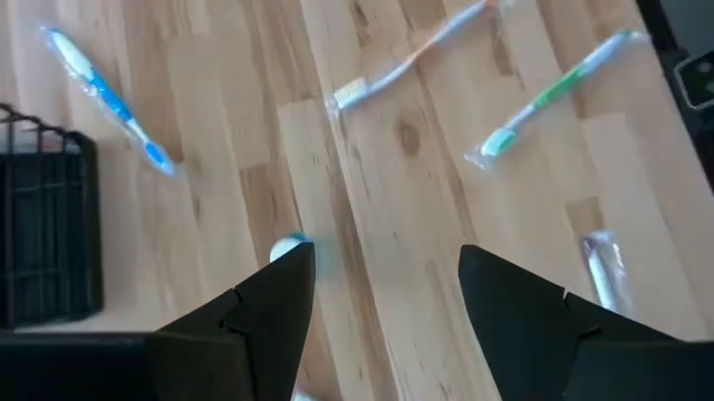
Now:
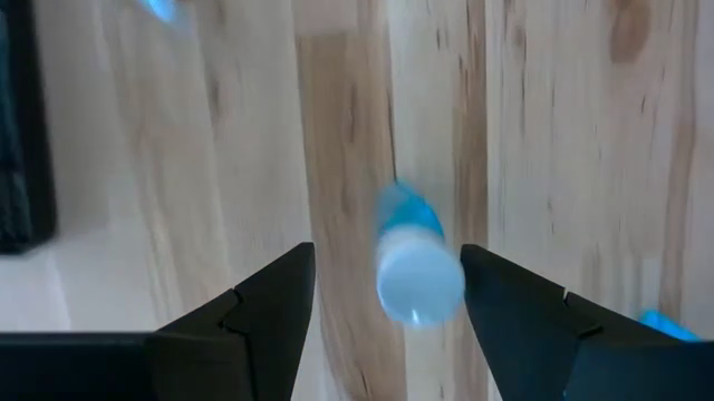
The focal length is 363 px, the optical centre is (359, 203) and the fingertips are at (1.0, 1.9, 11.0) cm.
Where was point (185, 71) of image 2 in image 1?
[180, 199]
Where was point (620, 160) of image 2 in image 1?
[427, 206]
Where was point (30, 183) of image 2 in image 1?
[93, 274]
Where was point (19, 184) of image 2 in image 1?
[88, 275]
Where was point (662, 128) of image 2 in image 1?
[443, 186]
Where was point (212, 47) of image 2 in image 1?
[195, 184]
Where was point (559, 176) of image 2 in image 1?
[396, 220]
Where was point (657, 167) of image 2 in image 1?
[448, 206]
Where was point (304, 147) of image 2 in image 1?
[249, 227]
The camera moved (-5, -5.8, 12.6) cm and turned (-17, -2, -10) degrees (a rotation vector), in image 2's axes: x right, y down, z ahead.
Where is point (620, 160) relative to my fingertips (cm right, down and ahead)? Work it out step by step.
Same point in image 1: (427, 206)
Lens distortion: small
Without the rotation = (427, 206) rotated by (17, 2, 10) degrees = (451, 109)
Shift in x = 451 − 620 = -169 px
Pixels from centre = 451 − 359 = 92 px
Depth = (focal length × move right − pixels from centre × move ahead) / shift = (363 × (-5) − 92 × 12.6) / (-169) = (-1815 − 1159.2) / (-169) = -2974.2 / (-169) = 17.6 cm
Right of the camera ≈ 12.9 cm
Down from the camera ≈ -2.1 cm
Offset = (right, down, depth) − fingertips = (12.9, -2.1, 17.6) − (1.0, 1.9, 11.0) = (11.9, -4.0, 6.6) cm
If I closed now, would that point be between the fingertips? no
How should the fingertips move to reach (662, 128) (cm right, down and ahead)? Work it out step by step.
Same point in image 1: (443, 186)
Lens distortion: small
Without the rotation = (443, 186) rotated by (17, 2, 10) degrees = (473, 91)
Shift in x = 473 − 662 = -189 px
Pixels from centre = 473 − 359 = 114 px
Depth = (focal length × move right − pixels from centre × move ahead) / shift = (363 × (-5) − 114 × 12.6) / (-189) = (-1815 − 1436.4) / (-189) = -3251.4 / (-189) = 17.2 cm
Right of the camera ≈ 14.6 cm
Down from the camera ≈ -3.6 cm
Offset = (right, down, depth) − fingertips = (14.6, -3.6, 17.2) − (1.0, 1.9, 11.0) = (13.6, -5.5, 6.2) cm
If I closed now, would that point be between the fingertips? no
